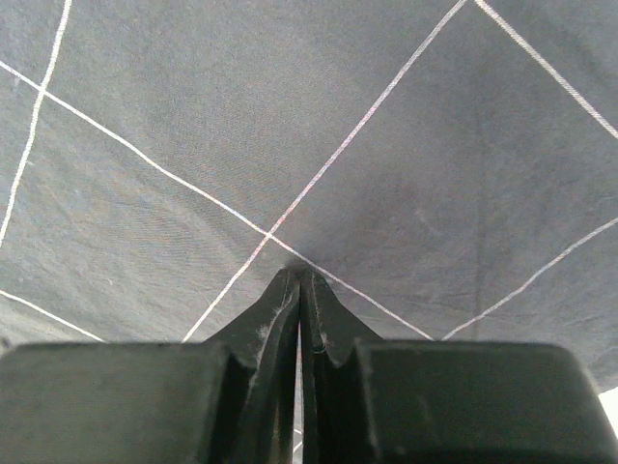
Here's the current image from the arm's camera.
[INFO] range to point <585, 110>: 10 cm
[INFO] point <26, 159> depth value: 13 cm
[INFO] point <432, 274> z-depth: 14 cm
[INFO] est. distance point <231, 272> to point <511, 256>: 10 cm
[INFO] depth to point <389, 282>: 14 cm
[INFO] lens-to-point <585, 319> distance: 14 cm
